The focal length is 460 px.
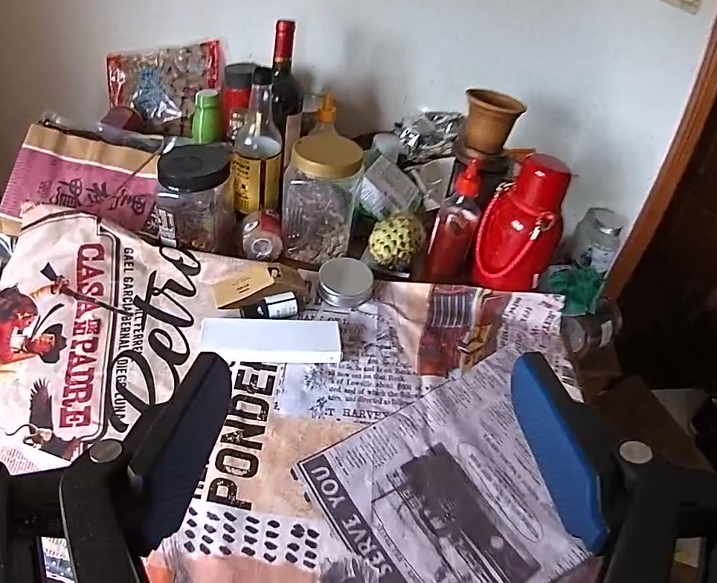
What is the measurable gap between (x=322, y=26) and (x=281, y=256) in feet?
1.320

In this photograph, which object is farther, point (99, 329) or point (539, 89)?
point (539, 89)

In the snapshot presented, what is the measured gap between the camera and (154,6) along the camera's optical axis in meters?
0.641

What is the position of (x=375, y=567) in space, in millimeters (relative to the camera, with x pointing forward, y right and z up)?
(338, 13, -236)

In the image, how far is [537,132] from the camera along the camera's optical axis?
78.4 cm

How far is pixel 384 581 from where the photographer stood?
328 mm

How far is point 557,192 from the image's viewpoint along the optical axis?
19.27 inches

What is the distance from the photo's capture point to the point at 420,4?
640 millimetres

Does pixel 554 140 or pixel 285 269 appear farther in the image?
pixel 554 140

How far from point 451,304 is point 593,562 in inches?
14.29

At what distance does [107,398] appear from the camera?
0.416 meters

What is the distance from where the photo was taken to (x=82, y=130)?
22.54 inches

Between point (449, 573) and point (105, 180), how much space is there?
0.635 m

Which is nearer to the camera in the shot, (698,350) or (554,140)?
(554,140)

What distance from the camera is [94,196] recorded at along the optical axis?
22.03 inches

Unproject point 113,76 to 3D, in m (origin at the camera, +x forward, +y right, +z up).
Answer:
(0.712, -0.475, 0.395)

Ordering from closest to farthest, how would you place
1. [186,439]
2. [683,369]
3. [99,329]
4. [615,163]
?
[186,439] < [99,329] < [615,163] < [683,369]

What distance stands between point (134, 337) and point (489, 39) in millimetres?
708

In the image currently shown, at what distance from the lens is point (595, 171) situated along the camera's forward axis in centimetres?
83.1

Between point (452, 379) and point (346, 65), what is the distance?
55.1 cm

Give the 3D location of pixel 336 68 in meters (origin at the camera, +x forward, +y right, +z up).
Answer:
(0.727, -0.040, 0.385)

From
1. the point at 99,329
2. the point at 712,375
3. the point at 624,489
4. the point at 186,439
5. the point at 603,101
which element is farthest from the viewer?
the point at 712,375

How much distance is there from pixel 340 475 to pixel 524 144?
0.693 m
